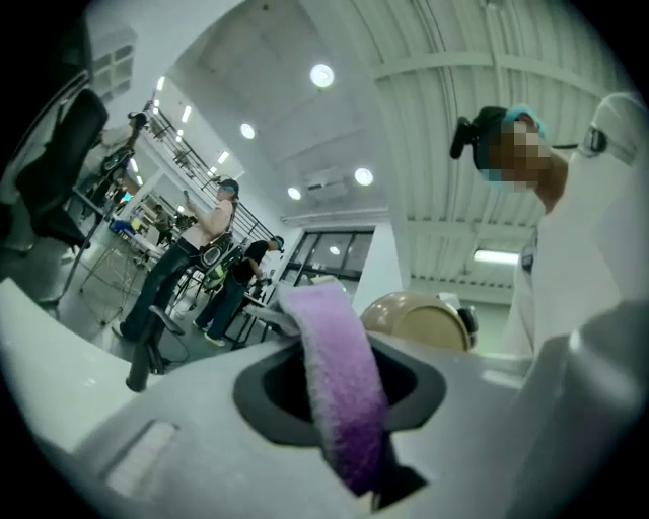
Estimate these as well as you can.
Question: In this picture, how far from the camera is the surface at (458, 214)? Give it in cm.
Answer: Around 175.3 cm.

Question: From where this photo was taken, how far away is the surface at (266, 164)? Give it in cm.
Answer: Around 578.3 cm.

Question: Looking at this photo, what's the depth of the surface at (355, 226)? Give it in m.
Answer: Around 5.717 m.

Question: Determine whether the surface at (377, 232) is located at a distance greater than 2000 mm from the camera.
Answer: Yes.

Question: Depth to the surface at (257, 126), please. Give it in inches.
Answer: Around 166.7 in.

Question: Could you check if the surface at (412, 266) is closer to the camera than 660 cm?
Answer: Yes.

